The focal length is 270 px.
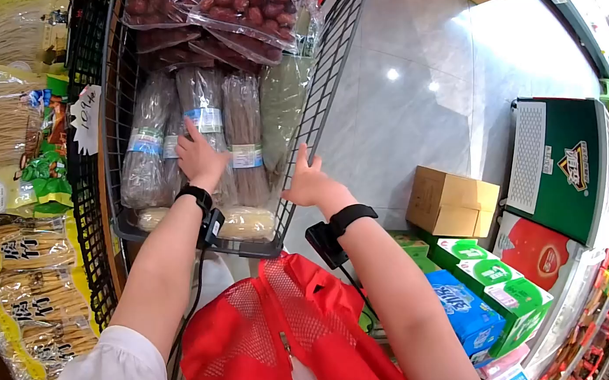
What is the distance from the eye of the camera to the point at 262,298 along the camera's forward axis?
45.3cm

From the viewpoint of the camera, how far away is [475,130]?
1.450m

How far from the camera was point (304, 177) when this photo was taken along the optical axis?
430 mm

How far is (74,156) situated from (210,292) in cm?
43.0

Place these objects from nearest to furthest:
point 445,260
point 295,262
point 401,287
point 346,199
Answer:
point 401,287 < point 346,199 < point 295,262 < point 445,260

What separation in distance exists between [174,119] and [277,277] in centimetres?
40.9

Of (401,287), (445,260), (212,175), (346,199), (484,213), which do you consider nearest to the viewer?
(401,287)

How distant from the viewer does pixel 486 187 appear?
124.6 centimetres

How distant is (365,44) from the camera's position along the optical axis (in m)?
1.191

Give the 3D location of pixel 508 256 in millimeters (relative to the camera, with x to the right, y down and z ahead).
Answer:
(1493, 462, 1491)

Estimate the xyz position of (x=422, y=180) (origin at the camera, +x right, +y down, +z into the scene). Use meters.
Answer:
(0.639, -0.054, 1.362)

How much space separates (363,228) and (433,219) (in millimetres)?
1036

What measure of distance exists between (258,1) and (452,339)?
0.517m

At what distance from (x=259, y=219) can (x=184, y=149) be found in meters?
0.218

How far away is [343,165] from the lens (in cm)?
127.5

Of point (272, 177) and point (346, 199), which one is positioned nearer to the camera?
point (346, 199)

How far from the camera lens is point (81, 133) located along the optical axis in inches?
13.74

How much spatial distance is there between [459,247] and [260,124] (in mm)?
1221

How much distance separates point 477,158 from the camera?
1.517 m

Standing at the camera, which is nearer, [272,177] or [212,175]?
[212,175]

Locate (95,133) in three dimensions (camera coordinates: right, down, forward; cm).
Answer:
(-41.5, -11.8, 41.0)

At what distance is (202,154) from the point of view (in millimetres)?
461

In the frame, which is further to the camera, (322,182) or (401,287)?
(322,182)
